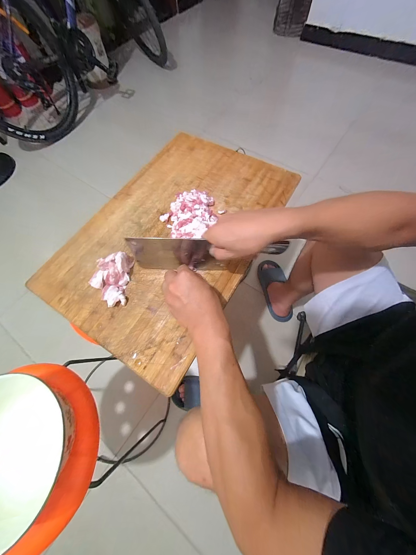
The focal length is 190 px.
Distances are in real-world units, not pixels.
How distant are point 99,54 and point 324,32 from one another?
1874 millimetres

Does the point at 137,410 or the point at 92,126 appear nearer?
the point at 137,410

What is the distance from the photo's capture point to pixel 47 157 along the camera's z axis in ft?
4.61

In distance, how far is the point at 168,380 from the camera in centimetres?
32.4

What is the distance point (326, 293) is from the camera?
1.475ft

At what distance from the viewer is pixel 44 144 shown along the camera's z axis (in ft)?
4.42

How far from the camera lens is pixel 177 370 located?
32.9 centimetres

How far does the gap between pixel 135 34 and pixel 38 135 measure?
143.9 centimetres

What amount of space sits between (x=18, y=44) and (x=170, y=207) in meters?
2.07

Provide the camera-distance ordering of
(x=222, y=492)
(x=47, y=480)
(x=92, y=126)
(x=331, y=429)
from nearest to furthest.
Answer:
1. (x=222, y=492)
2. (x=47, y=480)
3. (x=331, y=429)
4. (x=92, y=126)

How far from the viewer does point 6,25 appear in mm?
1151

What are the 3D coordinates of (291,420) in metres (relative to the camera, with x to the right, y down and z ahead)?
(0.152, 0.258, 0.343)

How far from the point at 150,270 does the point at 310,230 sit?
305mm

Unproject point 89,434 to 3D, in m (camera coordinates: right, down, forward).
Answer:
(-0.217, 0.287, 0.348)

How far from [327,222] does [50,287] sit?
0.52 metres

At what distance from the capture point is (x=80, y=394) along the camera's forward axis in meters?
0.37

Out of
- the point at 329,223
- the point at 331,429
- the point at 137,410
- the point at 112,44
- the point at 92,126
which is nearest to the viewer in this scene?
the point at 329,223

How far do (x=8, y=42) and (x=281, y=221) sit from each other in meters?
2.29

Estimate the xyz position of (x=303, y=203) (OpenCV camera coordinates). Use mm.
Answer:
(616, -471, 1221)

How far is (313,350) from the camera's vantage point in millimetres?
498

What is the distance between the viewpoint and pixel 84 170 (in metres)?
1.58

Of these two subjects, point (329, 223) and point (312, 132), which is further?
point (312, 132)

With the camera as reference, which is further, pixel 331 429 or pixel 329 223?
pixel 331 429
